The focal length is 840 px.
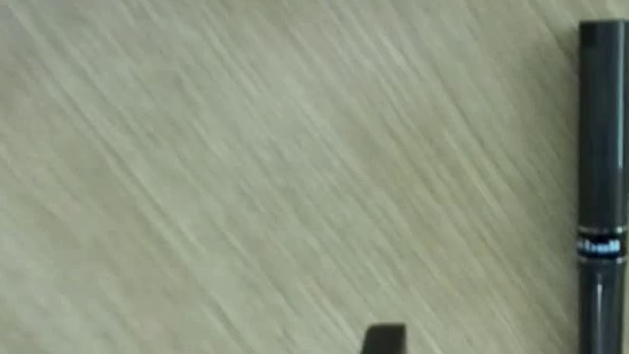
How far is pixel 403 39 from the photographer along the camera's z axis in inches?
6.63

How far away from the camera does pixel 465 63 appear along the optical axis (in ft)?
0.55

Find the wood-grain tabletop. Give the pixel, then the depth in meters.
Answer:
(134,189), 0.176 meters

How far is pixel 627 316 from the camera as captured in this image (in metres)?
0.18

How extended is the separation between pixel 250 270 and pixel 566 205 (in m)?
0.07

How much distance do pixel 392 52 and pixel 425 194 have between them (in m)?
0.03

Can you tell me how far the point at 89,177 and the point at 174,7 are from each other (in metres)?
0.04

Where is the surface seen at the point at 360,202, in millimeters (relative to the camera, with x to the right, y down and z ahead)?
(10, 5, 175)

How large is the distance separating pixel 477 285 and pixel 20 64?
0.322ft

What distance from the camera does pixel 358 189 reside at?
0.571 feet

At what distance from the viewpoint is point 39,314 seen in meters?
0.18

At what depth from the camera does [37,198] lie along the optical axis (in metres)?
0.18

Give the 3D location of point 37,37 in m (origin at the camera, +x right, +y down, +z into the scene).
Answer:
(-0.050, -0.025, 0.171)

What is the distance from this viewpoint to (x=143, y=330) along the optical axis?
181 millimetres

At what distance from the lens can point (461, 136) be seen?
171 millimetres
